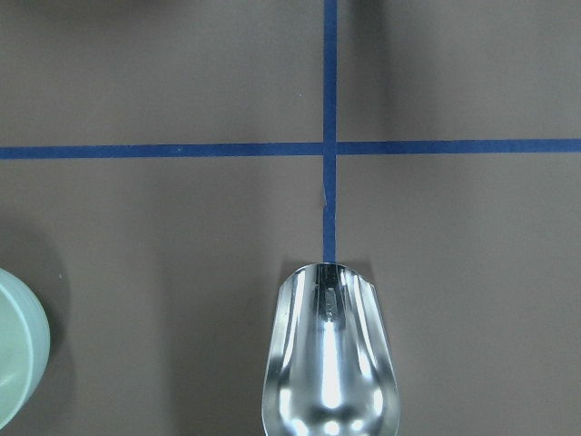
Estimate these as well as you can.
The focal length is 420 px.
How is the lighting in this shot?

Rather dim, with soft shadows and bright reflections

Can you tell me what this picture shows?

A shiny, curved metal scoop-like piece reaches in over a plain grey surface marked with crossing blue lines, with part of a rounded pale green object at the left edge.

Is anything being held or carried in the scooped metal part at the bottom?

No, the scooped metal part looks empty.

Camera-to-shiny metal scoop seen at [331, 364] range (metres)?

Around 0.313 m.

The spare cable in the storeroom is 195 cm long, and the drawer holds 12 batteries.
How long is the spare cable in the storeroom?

The spare cable is 195 cm long.

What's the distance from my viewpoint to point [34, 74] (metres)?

That's 0.338 m.

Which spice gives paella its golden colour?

Saffron

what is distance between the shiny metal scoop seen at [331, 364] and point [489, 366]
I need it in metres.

Straight line: 0.128 m.

